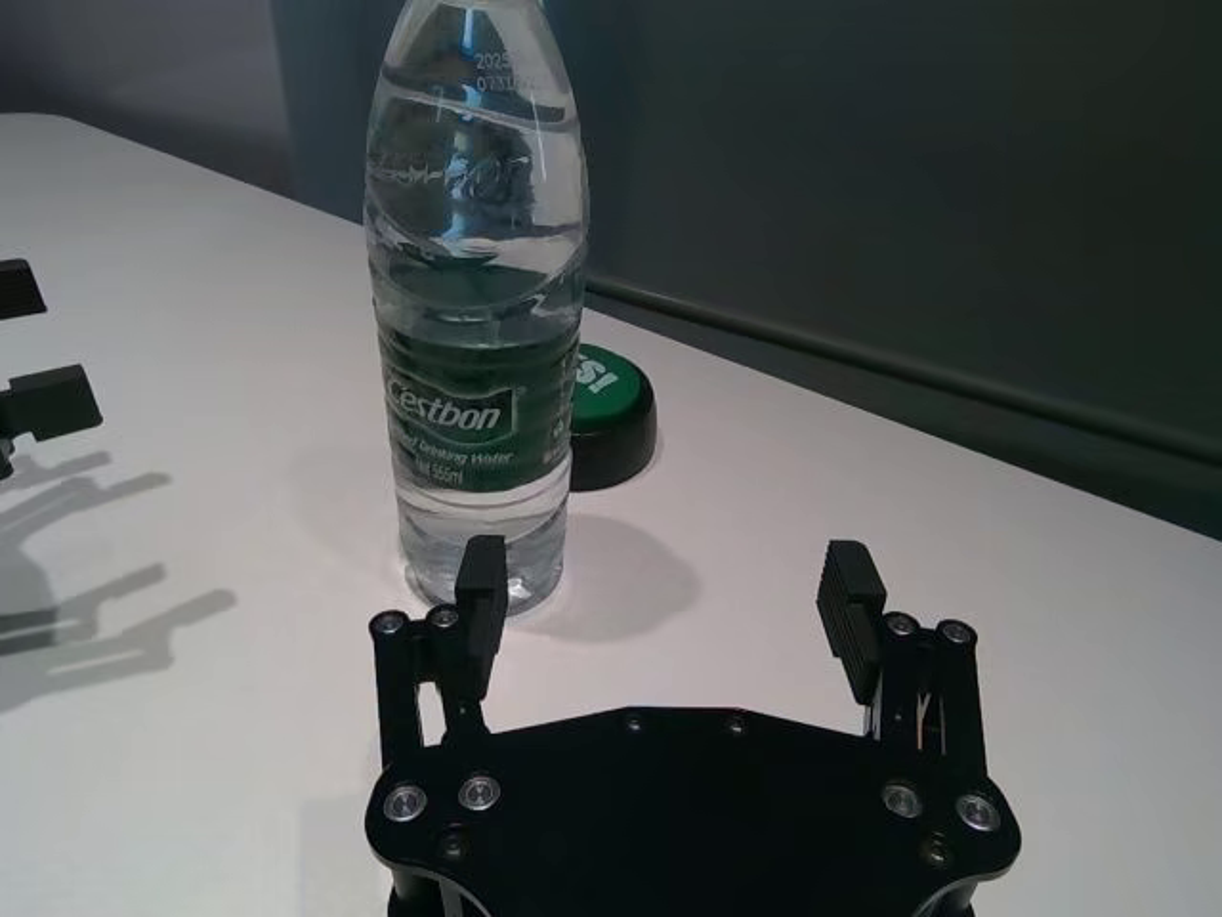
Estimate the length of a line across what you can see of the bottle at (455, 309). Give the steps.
Actual span ≈ 6.2 cm
Edges: (375, 309), (581, 309)
Apparent span = 581 - 375 = 206 px
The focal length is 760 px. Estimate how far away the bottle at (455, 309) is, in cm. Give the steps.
Depth = focal length * actual span / apparent span = 760 * 6.2 / 206 = 22.9 cm
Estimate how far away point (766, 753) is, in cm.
10.8
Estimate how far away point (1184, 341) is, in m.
0.531
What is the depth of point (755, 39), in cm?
55.5
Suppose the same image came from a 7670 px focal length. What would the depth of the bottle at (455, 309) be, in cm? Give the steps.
Depth = focal length * actual span / apparent span = 7670 * 6.2 / 206 = 230.8 cm
